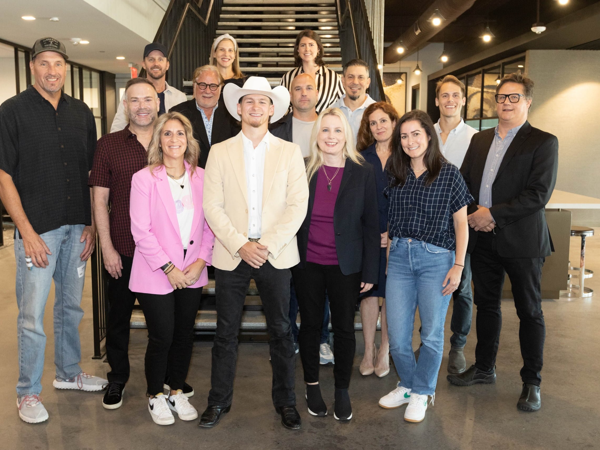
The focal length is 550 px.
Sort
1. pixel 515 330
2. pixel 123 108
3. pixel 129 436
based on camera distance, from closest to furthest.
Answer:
pixel 129 436
pixel 123 108
pixel 515 330

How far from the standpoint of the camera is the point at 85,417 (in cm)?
305

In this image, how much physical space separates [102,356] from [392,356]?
211 cm

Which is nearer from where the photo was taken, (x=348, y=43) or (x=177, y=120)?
(x=177, y=120)

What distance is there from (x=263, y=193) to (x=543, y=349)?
2.64 meters

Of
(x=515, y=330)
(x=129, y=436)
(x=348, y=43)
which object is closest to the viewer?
(x=129, y=436)

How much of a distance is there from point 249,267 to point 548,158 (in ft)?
5.90

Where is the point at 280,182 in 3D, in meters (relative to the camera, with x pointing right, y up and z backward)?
(-0.10, 0.22, -2.86)

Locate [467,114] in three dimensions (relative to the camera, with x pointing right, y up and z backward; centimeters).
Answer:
(439, 291, -1441)

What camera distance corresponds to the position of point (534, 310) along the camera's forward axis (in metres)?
3.23

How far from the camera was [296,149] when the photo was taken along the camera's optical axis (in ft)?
9.50

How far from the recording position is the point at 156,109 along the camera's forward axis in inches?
123

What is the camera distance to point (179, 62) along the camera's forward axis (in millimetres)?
6034

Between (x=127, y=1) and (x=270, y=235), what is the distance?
226 inches

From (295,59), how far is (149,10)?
4.62 metres

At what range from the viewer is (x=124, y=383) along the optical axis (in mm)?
3292

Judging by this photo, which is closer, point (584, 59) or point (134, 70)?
point (134, 70)

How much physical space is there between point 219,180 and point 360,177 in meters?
0.76

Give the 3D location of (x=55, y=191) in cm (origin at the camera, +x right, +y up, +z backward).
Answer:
(-138, 19, -303)

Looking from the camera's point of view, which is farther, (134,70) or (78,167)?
(134,70)

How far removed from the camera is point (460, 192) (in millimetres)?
2925

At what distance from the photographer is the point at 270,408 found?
3.19m

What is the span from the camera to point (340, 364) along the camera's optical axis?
3.01m
